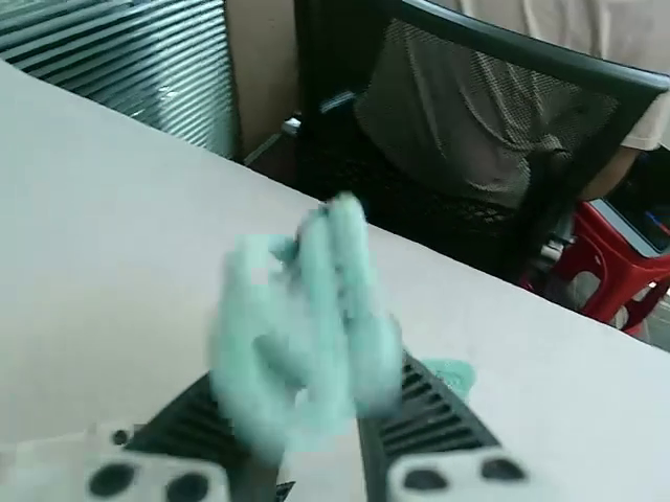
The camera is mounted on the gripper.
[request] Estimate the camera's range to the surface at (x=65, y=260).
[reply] 445 mm
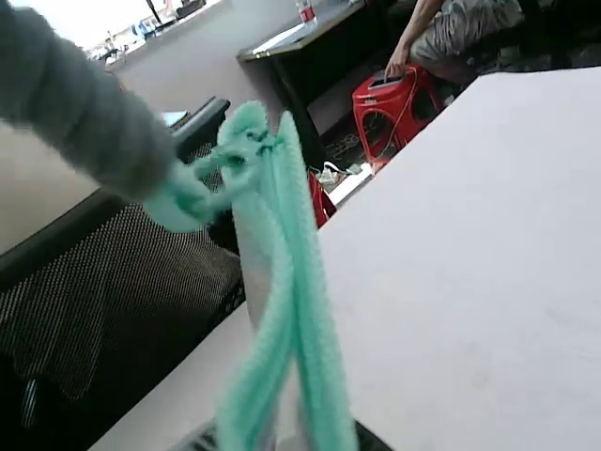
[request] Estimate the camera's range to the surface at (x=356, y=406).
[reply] 227 mm
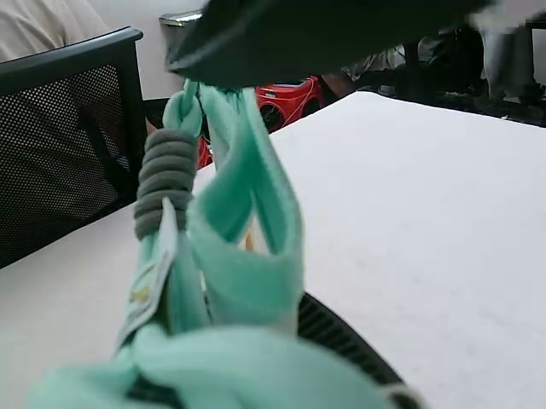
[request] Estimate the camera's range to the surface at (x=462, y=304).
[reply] 288 mm
